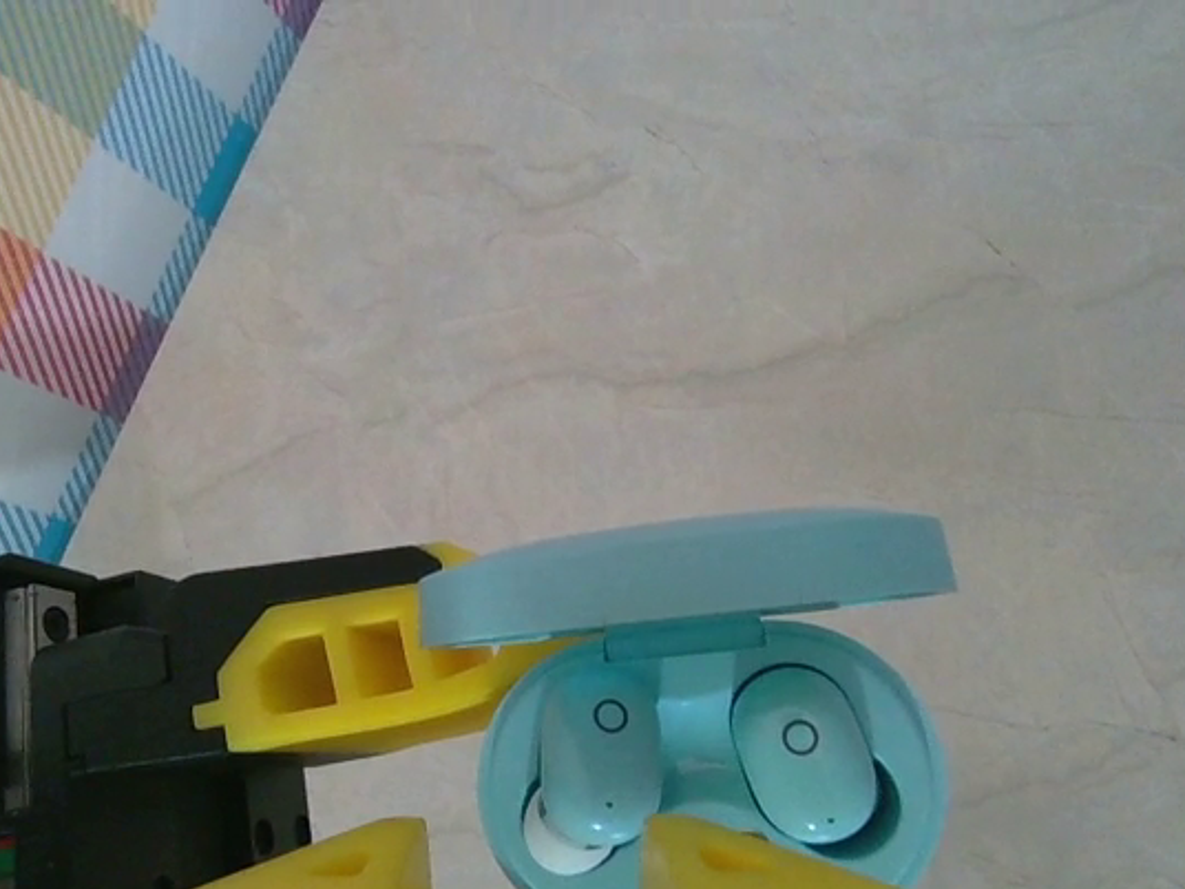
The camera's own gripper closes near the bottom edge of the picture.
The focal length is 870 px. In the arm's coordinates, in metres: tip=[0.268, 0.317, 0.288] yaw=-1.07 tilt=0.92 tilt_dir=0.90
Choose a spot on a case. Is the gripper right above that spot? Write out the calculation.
Case: pixel (699, 752)
Where the gripper would land: (581, 860)
Error right in the picture ≈ 0.016 m
Error up in the picture ≈ 0.012 m
Picture right, in the arm's axes = (cos(yaw), sin(yaw)) = (cos(-1.07), sin(-1.07)) = (0.480, -0.877)
Picture up, in the arm's axes = (-sin(yaw), cos(yaw)) = (0.877, 0.480)
Move = error right × picture right + error up × picture up = 0.016 × (0.480, -0.877) + 0.012 × (0.877, 0.480) = (0.018, -0.008) m
Target = tip + move = (0.268, 0.317) + (0.018, -0.008) = (0.286, 0.309) m
Distance to move = √(0.018² + (-0.008)²) = 0.01970 m
Lined up (within 0.02 m)? 0.01970 < 0.02, so yes
